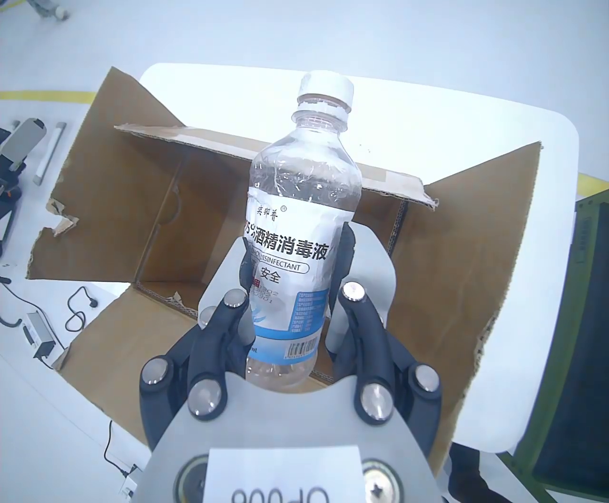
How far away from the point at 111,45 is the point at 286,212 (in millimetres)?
2539

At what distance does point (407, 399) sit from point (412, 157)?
1.422 ft

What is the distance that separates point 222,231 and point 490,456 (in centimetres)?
126.4

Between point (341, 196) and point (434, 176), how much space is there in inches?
14.57

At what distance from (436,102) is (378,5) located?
1302 millimetres

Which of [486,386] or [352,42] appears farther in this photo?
[352,42]

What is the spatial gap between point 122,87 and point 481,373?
60.6 cm

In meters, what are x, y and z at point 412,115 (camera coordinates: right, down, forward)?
(0.224, -0.249, 0.407)

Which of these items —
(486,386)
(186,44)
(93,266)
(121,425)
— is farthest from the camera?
(186,44)

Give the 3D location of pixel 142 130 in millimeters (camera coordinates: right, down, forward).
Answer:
(-149, -116, 218)

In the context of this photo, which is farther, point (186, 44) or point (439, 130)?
point (186, 44)

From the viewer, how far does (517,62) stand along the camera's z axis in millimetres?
930

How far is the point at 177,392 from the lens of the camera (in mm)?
66

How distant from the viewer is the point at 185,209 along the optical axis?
1.162 ft

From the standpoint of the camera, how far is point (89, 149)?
21.3 centimetres

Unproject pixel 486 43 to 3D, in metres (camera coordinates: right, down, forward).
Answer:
(0.957, -1.007, 0.973)

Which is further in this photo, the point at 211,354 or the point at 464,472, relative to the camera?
the point at 464,472

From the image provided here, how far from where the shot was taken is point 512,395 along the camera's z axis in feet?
1.05

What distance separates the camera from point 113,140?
0.23 metres

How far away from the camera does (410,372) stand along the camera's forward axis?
68 millimetres

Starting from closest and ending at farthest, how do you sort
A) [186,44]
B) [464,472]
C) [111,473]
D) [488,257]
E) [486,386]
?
[488,257]
[486,386]
[464,472]
[111,473]
[186,44]

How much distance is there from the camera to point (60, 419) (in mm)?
1204

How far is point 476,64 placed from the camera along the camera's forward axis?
97.3 cm
